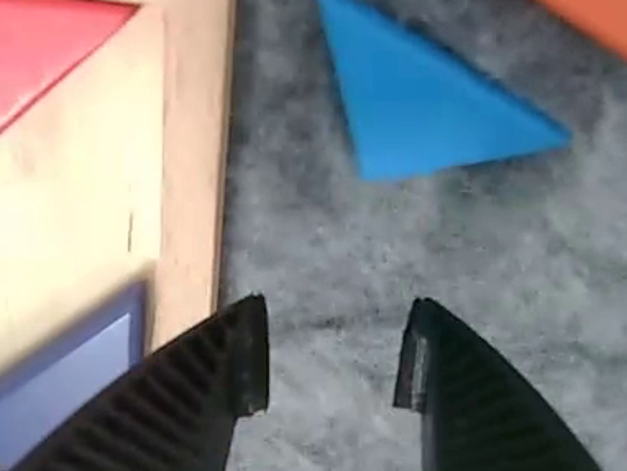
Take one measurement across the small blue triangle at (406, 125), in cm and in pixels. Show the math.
Real size ≈ 2.4 cm
Endpoints: (375, 179), (449, 53)
Size in pixels = √((449 - 375)² + (179 - 53)²) = 146 px
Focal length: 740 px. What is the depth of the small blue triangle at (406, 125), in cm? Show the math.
Distance = focal length × real size / size in pixels = 740 × 2.4 / 146 = 12.2 cm
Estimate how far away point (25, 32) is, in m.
0.112
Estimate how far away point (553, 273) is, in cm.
14.1
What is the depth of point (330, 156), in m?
0.130
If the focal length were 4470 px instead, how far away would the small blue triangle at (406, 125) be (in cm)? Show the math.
Distance = focal length × real size / size in pixels = 4470 × 2.4 / 146 = 73.5 cm
